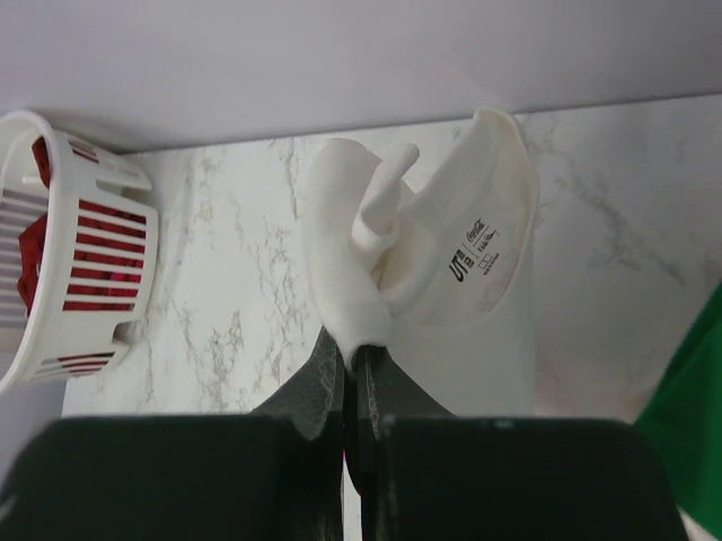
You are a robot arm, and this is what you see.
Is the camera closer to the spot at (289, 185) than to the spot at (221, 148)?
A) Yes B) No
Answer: A) Yes
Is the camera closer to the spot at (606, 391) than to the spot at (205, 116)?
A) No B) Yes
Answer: B) Yes
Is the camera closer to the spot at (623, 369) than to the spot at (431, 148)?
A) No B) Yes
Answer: B) Yes
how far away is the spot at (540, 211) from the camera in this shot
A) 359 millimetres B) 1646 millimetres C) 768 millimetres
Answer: A) 359 millimetres
